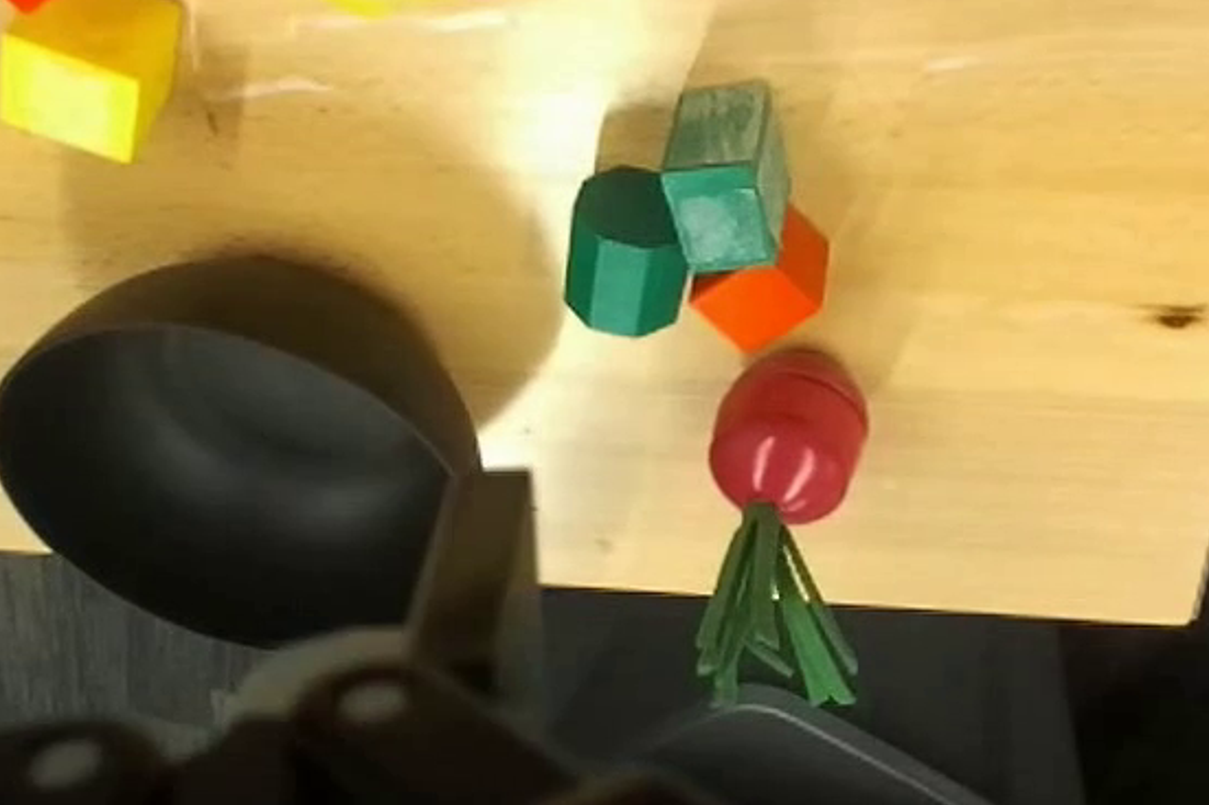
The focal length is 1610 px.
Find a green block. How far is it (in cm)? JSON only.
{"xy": [624, 253], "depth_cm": 48.1}
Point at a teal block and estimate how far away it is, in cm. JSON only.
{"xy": [725, 172], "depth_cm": 45.0}
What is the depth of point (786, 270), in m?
0.49
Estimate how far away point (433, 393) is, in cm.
54.0
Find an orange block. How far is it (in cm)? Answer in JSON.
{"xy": [762, 281], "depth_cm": 49.1}
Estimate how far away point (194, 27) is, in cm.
49.0
